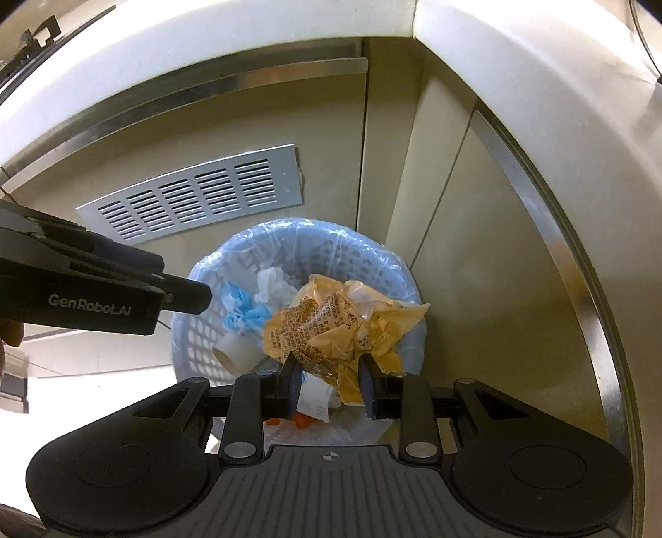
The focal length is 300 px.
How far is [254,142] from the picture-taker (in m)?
0.227

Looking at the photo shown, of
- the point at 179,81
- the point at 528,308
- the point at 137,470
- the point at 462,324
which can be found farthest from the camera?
the point at 462,324

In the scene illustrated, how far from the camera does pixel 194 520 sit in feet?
0.118

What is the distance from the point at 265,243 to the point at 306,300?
0.196m

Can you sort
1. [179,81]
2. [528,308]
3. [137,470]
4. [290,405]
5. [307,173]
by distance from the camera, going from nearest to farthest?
[137,470] → [290,405] → [528,308] → [179,81] → [307,173]

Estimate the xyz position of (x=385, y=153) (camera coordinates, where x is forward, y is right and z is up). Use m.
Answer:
(0.259, 0.057, 0.118)

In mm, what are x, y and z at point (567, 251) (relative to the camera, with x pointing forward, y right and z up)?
(98, 101, 13)

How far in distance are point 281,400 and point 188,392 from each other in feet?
0.091

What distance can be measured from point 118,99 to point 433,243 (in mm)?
275

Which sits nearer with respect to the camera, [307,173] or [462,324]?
[462,324]

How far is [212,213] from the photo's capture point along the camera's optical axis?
294mm

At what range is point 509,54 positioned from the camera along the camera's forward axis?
2.91 inches

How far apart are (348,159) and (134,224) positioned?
22.7cm

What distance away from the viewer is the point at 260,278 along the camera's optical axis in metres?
0.343

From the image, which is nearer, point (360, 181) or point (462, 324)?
point (462, 324)

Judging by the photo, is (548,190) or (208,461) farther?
(548,190)

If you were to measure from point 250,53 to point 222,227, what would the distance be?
19.4 centimetres

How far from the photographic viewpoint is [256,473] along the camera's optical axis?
4.9 centimetres

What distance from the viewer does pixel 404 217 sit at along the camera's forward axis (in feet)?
1.020

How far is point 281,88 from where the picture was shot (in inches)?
7.39

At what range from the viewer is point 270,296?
1.080 feet

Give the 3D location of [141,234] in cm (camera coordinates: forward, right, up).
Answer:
(29.7, -19.9, 5.4)

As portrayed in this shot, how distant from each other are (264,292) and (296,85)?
0.214 m
